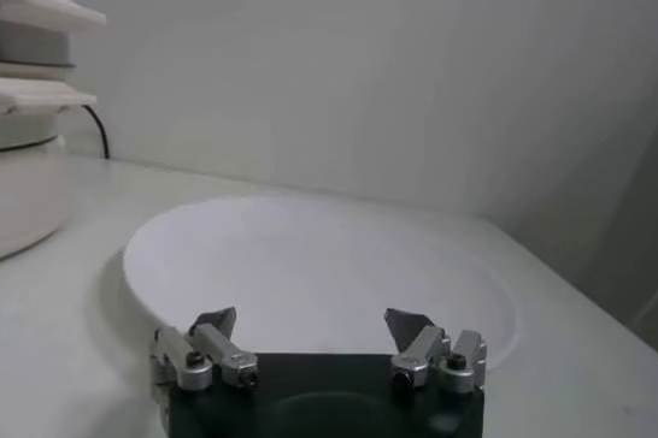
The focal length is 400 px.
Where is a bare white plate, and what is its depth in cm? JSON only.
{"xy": [311, 261], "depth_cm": 38.8}
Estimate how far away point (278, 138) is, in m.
0.62
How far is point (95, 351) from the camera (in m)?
0.24
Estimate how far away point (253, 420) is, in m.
0.12
